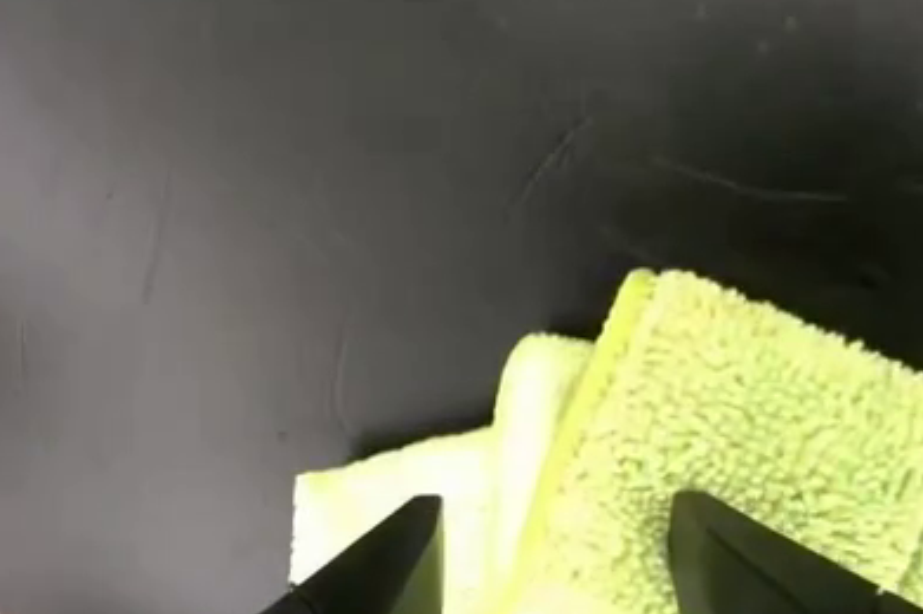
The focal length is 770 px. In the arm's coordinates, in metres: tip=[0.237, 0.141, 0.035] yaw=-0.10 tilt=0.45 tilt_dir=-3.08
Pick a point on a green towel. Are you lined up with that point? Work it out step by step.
Green towel: pixel (723, 402)
Where the gripper would land: (567, 508)
Error right in the picture ≈ 0.019 m
Error up in the picture ≈ 0.017 m
Picture right, in the arm's axes = (cos(yaw), sin(yaw)) = (cos(-0.10), sin(-0.10)) = (0.995, -0.100)
Picture up, in the arm's axes = (-sin(yaw), cos(yaw)) = (0.100, 0.995)
Move = error right · picture right + error up · picture up = 0.019 · (0.995, -0.100) + 0.017 · (0.100, 0.995) = (0.021, 0.015) m
New position = tip + move = (0.237, 0.141) + (0.021, 0.015) = (0.258, 0.156) m
Distance to move = √(0.021² + 0.015²) = 0.026 m
Lined up (within 0.02 m)? 0.026 ≥ 0.02, so no
